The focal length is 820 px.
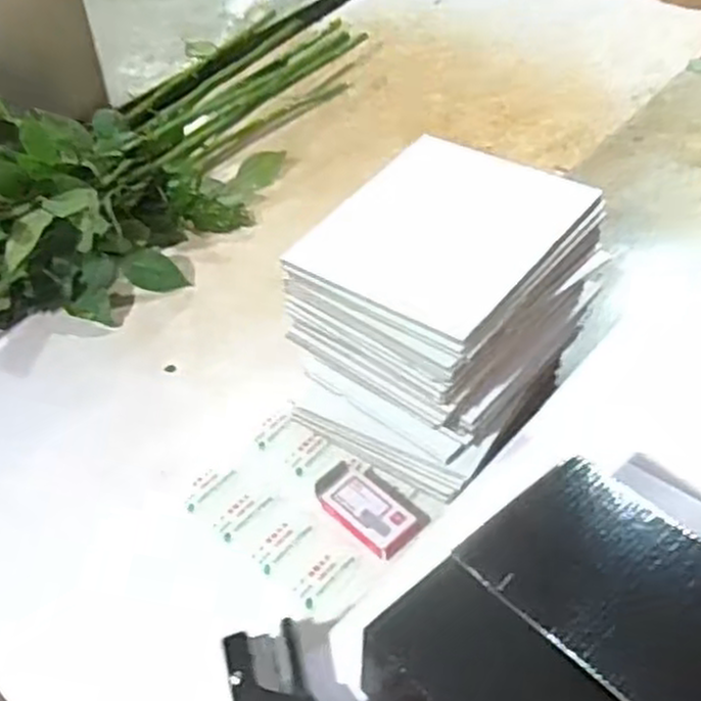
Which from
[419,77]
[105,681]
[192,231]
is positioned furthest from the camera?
[419,77]

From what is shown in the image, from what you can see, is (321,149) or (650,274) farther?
(321,149)

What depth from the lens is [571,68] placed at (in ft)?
3.533

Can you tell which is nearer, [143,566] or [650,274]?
[143,566]

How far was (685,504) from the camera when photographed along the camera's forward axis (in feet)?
1.893

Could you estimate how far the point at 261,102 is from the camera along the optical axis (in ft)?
3.522

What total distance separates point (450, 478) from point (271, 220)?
0.432 m

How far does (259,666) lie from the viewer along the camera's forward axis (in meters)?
0.492

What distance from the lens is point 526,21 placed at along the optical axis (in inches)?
45.24

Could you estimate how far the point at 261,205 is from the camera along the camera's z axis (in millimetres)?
954

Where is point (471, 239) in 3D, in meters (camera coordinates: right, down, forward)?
(0.089, -0.081, 0.610)

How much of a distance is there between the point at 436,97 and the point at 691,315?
0.468 metres

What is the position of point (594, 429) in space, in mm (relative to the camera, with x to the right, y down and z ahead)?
(186, 61, 625)

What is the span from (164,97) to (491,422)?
666mm

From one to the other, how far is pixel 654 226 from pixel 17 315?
0.662m

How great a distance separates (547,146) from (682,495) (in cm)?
52.1

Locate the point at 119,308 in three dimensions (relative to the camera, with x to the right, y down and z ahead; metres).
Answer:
(-0.241, -0.044, 0.849)

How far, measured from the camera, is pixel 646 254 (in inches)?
32.18

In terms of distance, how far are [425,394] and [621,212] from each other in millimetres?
417

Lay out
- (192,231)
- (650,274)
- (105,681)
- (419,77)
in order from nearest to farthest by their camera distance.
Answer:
(105,681) < (650,274) < (192,231) < (419,77)

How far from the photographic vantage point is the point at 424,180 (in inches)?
24.95

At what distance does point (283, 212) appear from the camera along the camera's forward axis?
0.939 m

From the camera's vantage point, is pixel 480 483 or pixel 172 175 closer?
pixel 480 483
